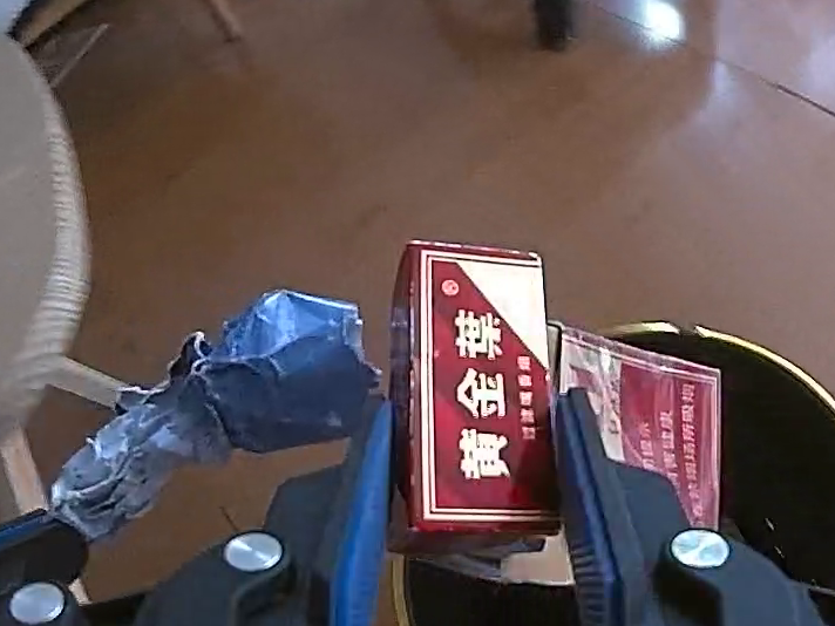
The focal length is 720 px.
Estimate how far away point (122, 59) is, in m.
1.374
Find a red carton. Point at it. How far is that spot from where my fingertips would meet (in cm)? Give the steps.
Where the fingertips would meet: at (481, 438), depth ≈ 12.9 cm
Red carton: at (469, 380), depth ≈ 11.7 cm
Ahead = object depth - fingertip depth = 11.7 - 12.9 = -1.2 cm
Right of the fingertips ≈ -0.2 cm
Down from the fingertips ≈ -1.3 cm
Straight-line distance = √(ahead² + right² + down²) = √((-1.2)² + (-0.2)² + (-1.3)²) = 1.8 cm
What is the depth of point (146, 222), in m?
0.987
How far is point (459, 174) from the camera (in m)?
0.871
